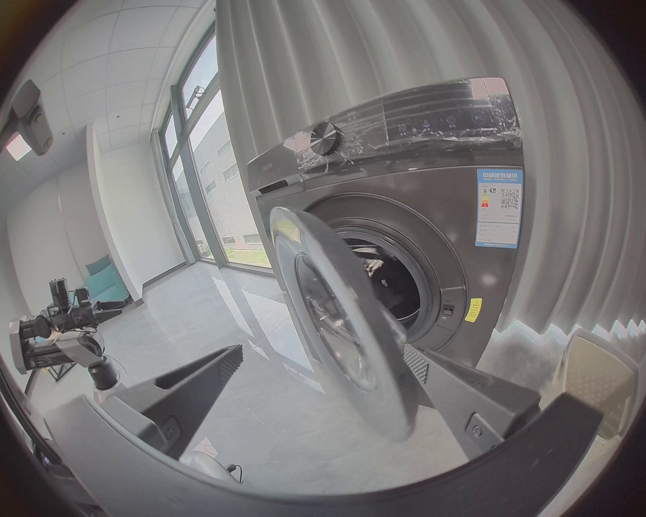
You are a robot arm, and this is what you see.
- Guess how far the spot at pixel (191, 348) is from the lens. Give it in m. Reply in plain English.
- Somewhere near 0.941 m.
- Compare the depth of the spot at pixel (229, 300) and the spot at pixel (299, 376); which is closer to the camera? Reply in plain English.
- The spot at pixel (299, 376) is closer.
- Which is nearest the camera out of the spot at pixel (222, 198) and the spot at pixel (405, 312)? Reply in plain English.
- Should be the spot at pixel (405, 312).
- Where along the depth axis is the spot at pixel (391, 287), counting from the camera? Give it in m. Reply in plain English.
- About 0.545 m.
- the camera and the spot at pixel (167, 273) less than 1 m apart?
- no
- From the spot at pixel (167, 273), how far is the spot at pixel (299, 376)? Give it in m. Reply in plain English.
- About 3.708 m, straight-line.
